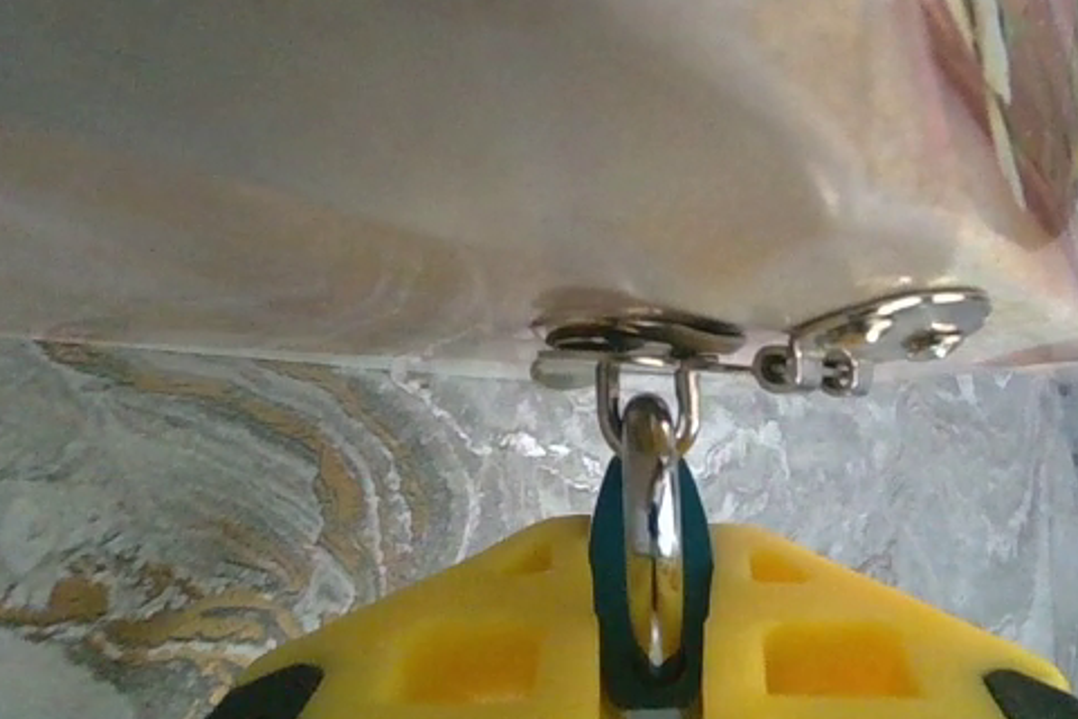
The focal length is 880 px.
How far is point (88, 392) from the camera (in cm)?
8.9
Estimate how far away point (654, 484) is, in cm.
7.6
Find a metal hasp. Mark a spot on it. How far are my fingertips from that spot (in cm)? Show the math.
Where the fingertips would meet: pixel (649, 578), depth ≈ 9.3 cm
Metal hasp: pixel (650, 547), depth ≈ 7.6 cm
Ahead = object depth − fingertip depth = 7.6 − 9.3 = -1.7 cm
Right of the fingertips ≈ 0.0 cm
Down from the fingertips ≈ -0.9 cm
Distance = √(ahead² + right² + down²) = √((-1.7)² + 0.0² + (-0.9)²) = 1.9 cm
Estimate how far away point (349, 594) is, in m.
0.110
